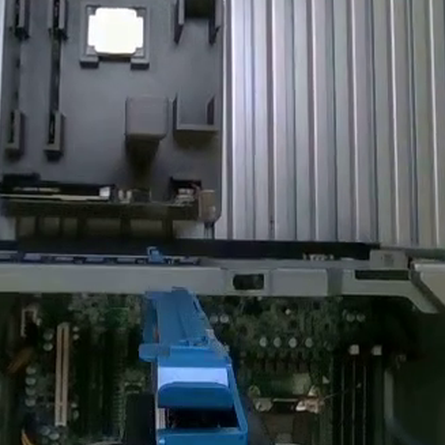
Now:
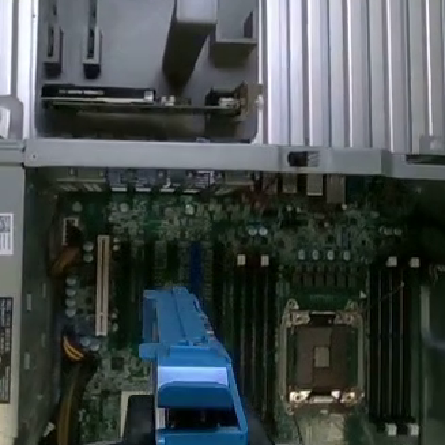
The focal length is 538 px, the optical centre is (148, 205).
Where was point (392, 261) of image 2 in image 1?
[354, 349]
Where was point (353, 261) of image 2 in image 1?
[315, 347]
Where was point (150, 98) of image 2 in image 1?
[106, 194]
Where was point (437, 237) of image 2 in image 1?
[398, 328]
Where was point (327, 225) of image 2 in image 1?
[289, 311]
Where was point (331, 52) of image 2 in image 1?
[296, 131]
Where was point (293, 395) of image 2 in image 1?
out of view
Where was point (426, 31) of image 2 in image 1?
[393, 109]
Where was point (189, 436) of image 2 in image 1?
on the gripper
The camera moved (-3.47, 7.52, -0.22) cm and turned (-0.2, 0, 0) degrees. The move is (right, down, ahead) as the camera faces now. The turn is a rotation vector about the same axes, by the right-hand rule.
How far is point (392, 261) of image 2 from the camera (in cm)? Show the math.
In image 1: (354, 349)
Lens distortion: small
Corrected for the turn = (354, 349) rotated by (0.2, 0, 0) degrees = (354, 347)
Disparity in y = 347 - 261 = 86 px
Pixels from centre = 347 - 205 = 142 px
Depth = (focal length · move down - pixels from centre · move ahead) / disparity = (538 · 7.52 - 142 · (-0.22)) / 86 = (4045.76 - (-31.24)) / 86 = 4077 / 86 = 47.4 cm
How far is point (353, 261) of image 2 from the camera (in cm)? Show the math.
In image 1: (315, 347)
Lens distortion: small
Corrected for the turn = (315, 347) rotated by (0.2, 0, 0) degrees = (315, 345)
Disparity in y = 345 - 261 = 84 px
Pixels from centre = 345 - 205 = 140 px
Depth = (focal length · move down - pixels from centre · move ahead) / disparity = (538 · 7.52 - 140 · (-0.22)) / 84 = (4045.76 - (-30.8)) / 84 = 4076.56 / 84 = 48.5 cm
